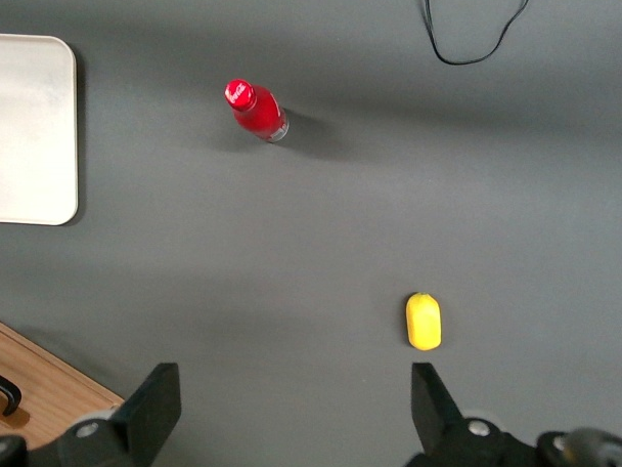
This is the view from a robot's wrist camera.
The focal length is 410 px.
Depth to the spot at pixel column 89, row 166, please.
Answer:
0.582 m.
Camera-to-spot at pixel column 420, row 55 range?
Answer:
0.543 m.
the depth at the spot at pixel column 485, row 170?
Answer:
0.563 m.
Tell me the distance from the viewpoint to the spot at pixel column 264, row 267.
Answer:
0.594 m.
how far away is the spot at pixel column 463, row 135 from the camera in this shot
Answer:
0.557 m.
How far back from the lens is the spot at pixel column 125, row 222?
Answer:
0.591 m.
From where this photo was taken, how far away is the spot at pixel column 81, row 291?
Answer:
0.609 m.
For the log: distance between the spot at pixel column 89, row 166 and the spot at pixel column 264, row 267?
Answer:
0.285 m.
